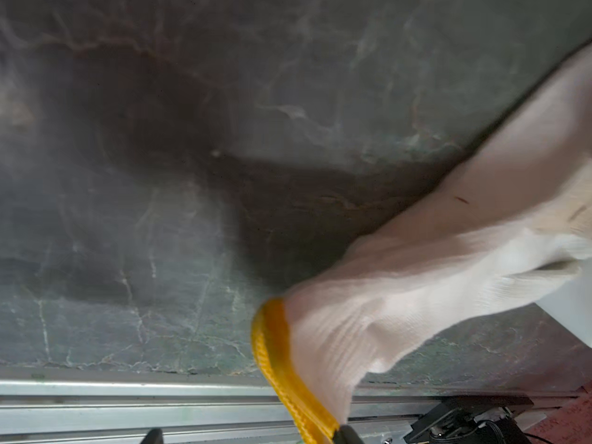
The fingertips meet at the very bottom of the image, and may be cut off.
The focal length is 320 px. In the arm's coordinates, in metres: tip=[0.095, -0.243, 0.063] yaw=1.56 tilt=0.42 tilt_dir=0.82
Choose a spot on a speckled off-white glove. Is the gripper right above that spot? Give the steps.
Speckled off-white glove: pixel (531, 207)
Going straight down, the gripper lands at: (213, 315)
Gap right in the picture ≈ 0.101 m
Gap up in the picture ≈ 0.046 m
Picture right, in the arm's axes = (cos(yaw), sin(yaw)) = (cos(1.56), sin(1.56)) = (0.011, 1.000)
Picture up, in the arm's axes = (-sin(yaw), cos(yaw)) = (-1.000, 0.011)
Move = gap right * picture right + gap up * picture up = 0.101 * (0.011, 1.000) + 0.046 * (-1.000, 0.011) = (-0.045, 0.102) m
New position = tip + move = (0.095, -0.243) + (-0.045, 0.102) = (0.050, -0.141) m
Distance to move = sqrt((-0.045)^2 + 0.102^2) = 0.111 m
Lined up (within 0.02 m)? 0.111 >= 0.02, so no
